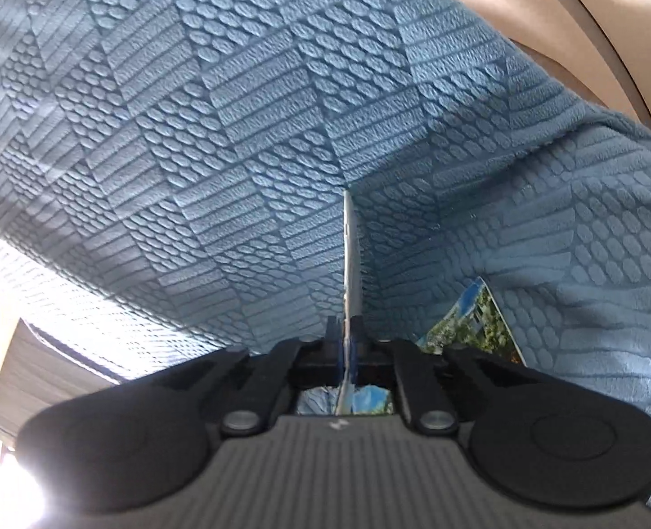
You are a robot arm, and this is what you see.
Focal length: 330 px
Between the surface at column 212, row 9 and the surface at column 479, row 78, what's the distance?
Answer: about 12.7 centimetres
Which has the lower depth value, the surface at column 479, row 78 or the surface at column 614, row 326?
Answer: the surface at column 614, row 326
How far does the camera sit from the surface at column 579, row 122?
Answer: about 12.0 centimetres
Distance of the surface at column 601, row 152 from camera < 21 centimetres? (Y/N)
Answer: Y
